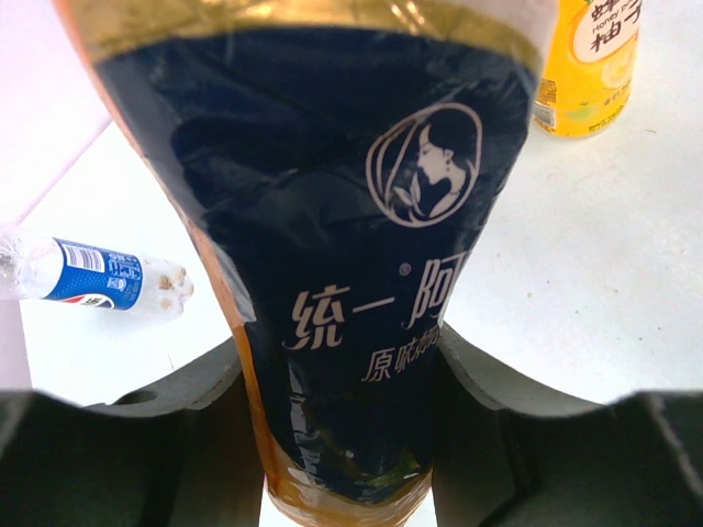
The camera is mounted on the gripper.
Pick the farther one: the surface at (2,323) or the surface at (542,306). the surface at (2,323)
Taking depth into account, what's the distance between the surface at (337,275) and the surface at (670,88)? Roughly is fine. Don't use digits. three hundred forty-nine millimetres
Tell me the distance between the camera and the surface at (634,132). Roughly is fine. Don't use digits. three hundred four millimetres
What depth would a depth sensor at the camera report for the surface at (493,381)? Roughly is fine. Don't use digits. eighty-six millimetres
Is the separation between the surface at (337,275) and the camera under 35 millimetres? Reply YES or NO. NO
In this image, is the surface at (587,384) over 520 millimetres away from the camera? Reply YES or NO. NO
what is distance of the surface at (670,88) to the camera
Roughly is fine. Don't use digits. two hundred ninety-nine millimetres
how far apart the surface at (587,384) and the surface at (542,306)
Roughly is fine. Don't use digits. fifty-nine millimetres
